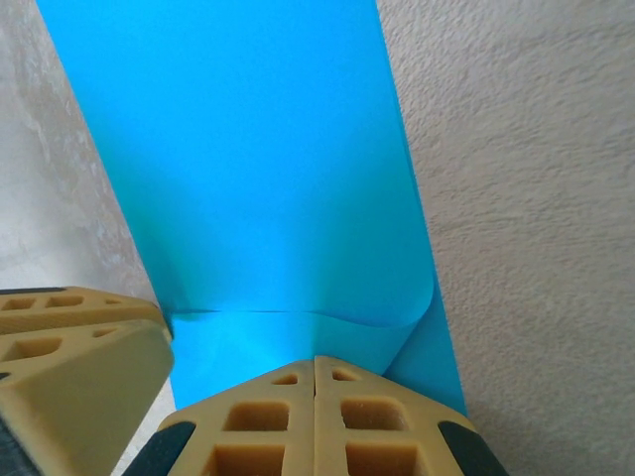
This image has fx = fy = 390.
Operator: Work out how far the surface at <21, 229> is from the camera's viewpoint. Answer in m. Number only.
Robot: 0.195
Operator: How far back from the lens is the surface at <285, 409>, in m? Number only.
Robot: 0.071
Operator: Find the distance between the surface at <537, 321> and the camera. Answer in m. Number only.
Robot: 0.059
Operator: What's the depth to the surface at <253, 209>, in m? Number only.
Robot: 0.088
Operator: The surface at <163, 88> and the surface at <435, 445>: which one is nearer to the camera?
Robot: surface at <435, 445>
Operator: Estimate how far the surface at <253, 209> lies from the surface at <435, 445> in the physical scene. Answer in m. Number only.
Robot: 0.057
Operator: From this vantage point, how far off is the surface at <269, 117>, in m? Number only.
Robot: 0.076
